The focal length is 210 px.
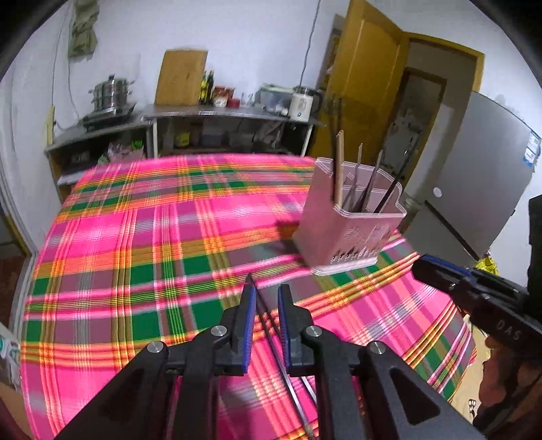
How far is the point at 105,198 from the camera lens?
13.19 inches

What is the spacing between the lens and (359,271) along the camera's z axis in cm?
32.5

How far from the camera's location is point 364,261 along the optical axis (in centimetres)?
33.3

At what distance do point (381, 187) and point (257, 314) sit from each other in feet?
0.97

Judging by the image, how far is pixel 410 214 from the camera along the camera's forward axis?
218.0cm

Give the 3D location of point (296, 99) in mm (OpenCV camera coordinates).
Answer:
(178, -902, 1139)

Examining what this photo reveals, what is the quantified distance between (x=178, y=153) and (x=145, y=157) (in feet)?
1.24

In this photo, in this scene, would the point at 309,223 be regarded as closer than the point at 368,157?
Yes

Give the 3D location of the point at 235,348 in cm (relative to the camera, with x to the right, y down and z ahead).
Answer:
(-1.3, 4.4, 7.3)

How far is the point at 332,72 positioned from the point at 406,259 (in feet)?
4.77

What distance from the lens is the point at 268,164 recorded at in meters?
0.58

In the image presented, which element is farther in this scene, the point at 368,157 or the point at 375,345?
the point at 368,157

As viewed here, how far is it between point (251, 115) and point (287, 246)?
1.06 metres

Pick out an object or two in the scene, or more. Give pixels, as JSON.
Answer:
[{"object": "fridge", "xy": [480, 189]}]

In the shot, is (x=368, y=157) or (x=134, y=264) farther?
(x=368, y=157)

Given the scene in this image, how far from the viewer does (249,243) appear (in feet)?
1.07

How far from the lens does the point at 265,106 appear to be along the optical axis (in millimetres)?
1343

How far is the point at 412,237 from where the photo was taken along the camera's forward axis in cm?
107.4
